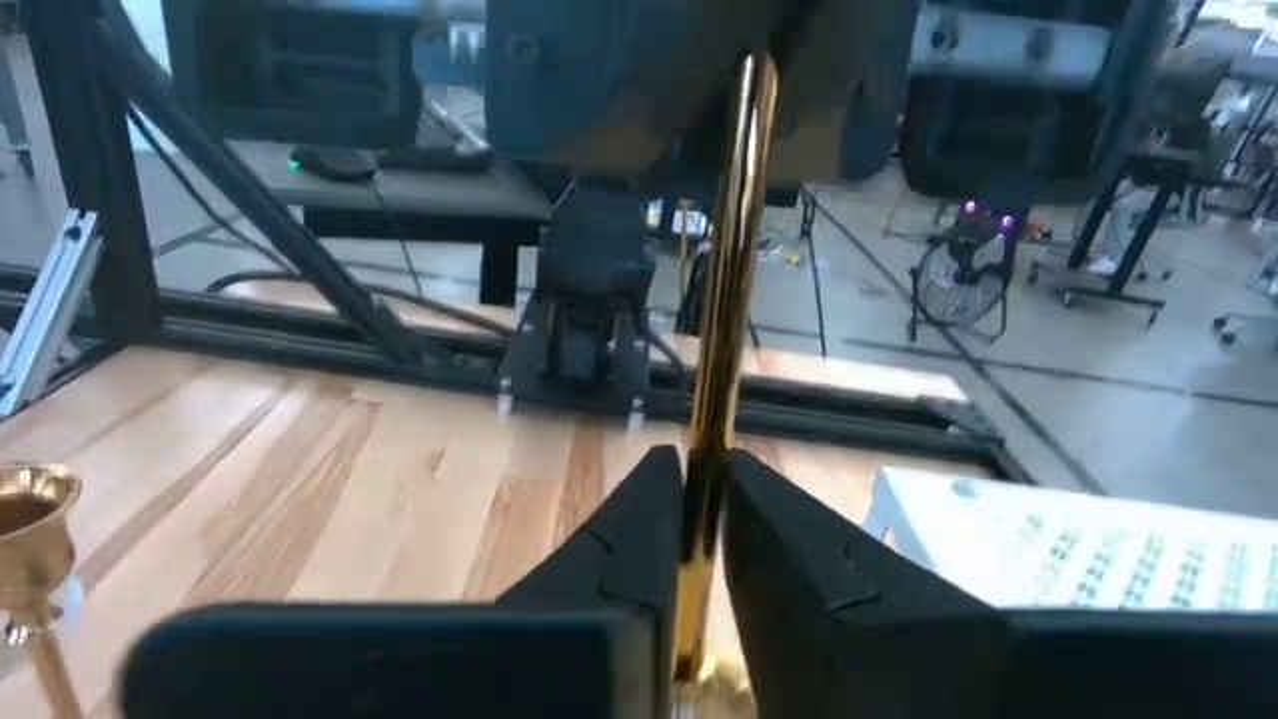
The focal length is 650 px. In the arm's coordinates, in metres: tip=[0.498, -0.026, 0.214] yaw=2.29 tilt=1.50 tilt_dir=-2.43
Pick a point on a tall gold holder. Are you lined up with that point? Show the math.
Tall gold holder: pixel (36, 486)
Going straight down, the gripper lands at: (706, 474)
Gap right in the picture ≈ -0.166 m
Gap up in the picture ≈ 0.051 m
Picture right, in the arm's axes = (cos(yaw), sin(yaw)) = (cos(2.29), sin(2.29)) = (-0.659, 0.752)
Picture up, in the arm's axes = (-sin(yaw), cos(yaw)) = (-0.752, -0.659)
Move = gap right × picture right + gap up × picture up = -0.166 × (-0.659, 0.752) + 0.051 × (-0.752, -0.659) = (0.071, -0.158) m
New position = tip + move = (0.498, -0.026) + (0.071, -0.158) = (0.569, -0.184) m
Distance to move = √(0.071² + (-0.158)²) = 0.173 m
Lined up (within 0.02 m)? 0.173 ≥ 0.02, so no
